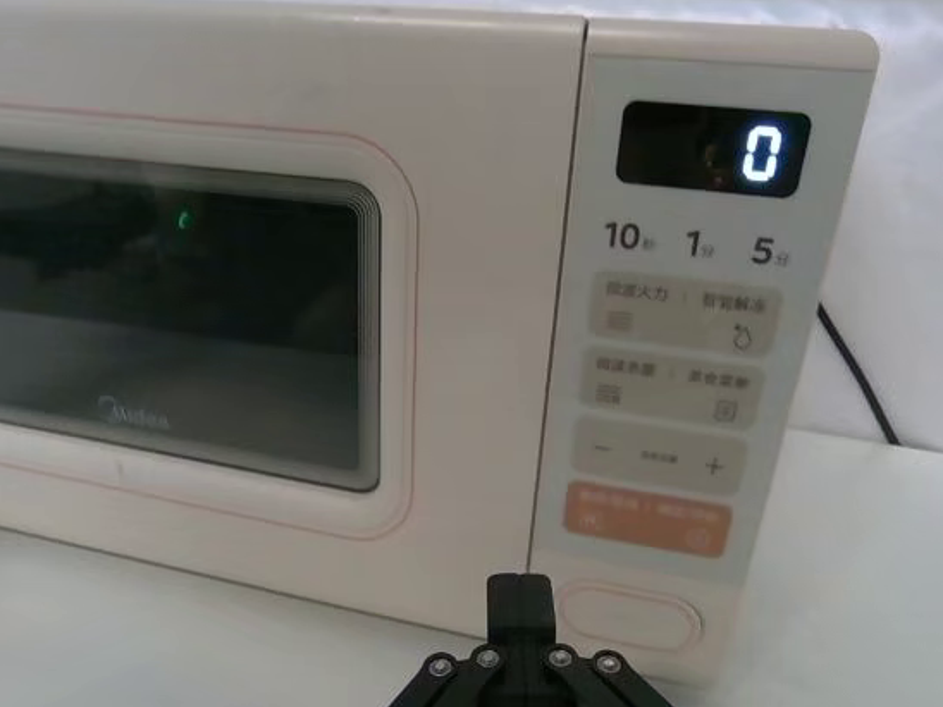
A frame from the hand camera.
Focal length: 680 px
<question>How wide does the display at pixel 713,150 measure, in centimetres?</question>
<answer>Approximately 2 centimetres.</answer>
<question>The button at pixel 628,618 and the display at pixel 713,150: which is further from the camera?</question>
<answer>It would be the button.</answer>
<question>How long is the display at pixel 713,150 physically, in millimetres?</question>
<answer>It's 52 millimetres long.</answer>
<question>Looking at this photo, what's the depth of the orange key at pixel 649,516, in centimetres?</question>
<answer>I'd say 25 centimetres.</answer>
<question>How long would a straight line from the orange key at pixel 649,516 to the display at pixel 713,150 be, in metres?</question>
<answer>About 0.13 metres apart.</answer>
